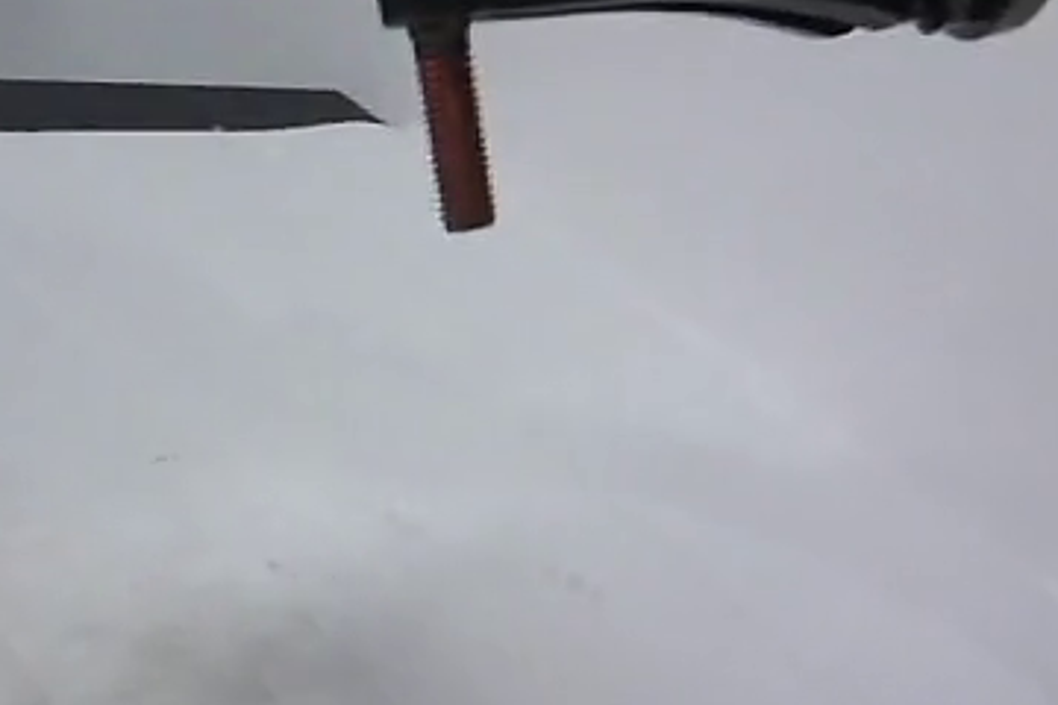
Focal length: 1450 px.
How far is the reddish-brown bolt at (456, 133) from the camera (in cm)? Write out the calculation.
Real size ≈ 3.4 cm
Opposite edges: (438, 25), (472, 230)
Size in the image = √((472 − 438)² + (230 − 25)²) = 208 px
Distance = focal length × real size / size in the image = 1450 × 3.4 / 208 = 23.7 cm
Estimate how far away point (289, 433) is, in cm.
56.2
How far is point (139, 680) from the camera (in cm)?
41.8
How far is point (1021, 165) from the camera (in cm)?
70.3
